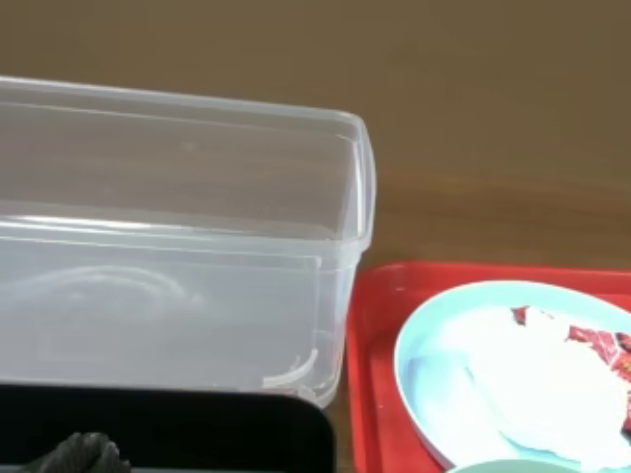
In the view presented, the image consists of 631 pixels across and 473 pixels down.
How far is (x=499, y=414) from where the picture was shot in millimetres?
323

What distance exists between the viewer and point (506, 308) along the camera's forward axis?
1.287 ft

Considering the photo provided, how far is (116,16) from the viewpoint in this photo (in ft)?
1.854

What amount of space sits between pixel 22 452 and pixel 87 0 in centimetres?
39.5

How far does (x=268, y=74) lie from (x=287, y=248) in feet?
1.102

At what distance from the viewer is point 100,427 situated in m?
0.295

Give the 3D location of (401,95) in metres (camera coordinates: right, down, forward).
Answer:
(0.080, -0.130, 0.574)

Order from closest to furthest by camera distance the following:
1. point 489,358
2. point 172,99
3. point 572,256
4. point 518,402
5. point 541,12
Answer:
point 518,402, point 489,358, point 172,99, point 572,256, point 541,12

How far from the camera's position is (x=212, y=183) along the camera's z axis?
0.467m

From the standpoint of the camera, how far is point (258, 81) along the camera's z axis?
22.88 inches

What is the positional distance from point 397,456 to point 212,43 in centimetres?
40.2

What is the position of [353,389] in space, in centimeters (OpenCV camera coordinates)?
(2.1, 8.2, 33.4)

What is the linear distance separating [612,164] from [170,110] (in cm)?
41.7

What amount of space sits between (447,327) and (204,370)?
5.63 inches

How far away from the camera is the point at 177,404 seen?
290 millimetres

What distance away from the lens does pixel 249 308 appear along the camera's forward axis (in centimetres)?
32.5

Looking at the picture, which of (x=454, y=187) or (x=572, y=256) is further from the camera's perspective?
(x=454, y=187)

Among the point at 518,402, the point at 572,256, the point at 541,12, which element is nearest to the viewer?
the point at 518,402

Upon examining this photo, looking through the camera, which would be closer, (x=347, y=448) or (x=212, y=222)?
(x=347, y=448)

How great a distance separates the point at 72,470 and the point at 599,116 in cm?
58.4

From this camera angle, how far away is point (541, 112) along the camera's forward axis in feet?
1.866

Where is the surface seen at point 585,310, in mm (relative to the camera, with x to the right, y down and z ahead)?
(177, 49, 385)

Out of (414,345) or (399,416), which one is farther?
(414,345)
